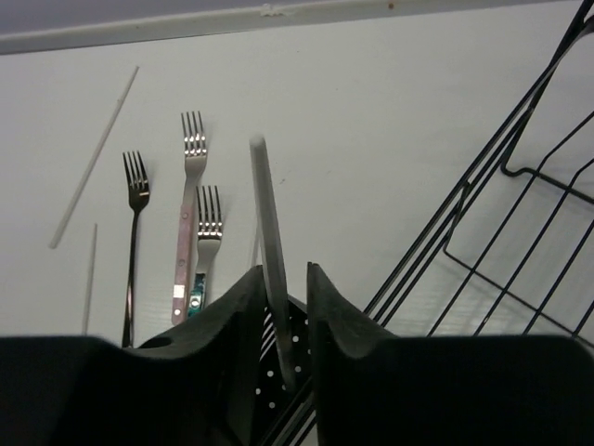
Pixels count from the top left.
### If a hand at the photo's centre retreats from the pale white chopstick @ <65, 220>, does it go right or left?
Right

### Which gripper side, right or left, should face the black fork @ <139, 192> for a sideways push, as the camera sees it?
Left

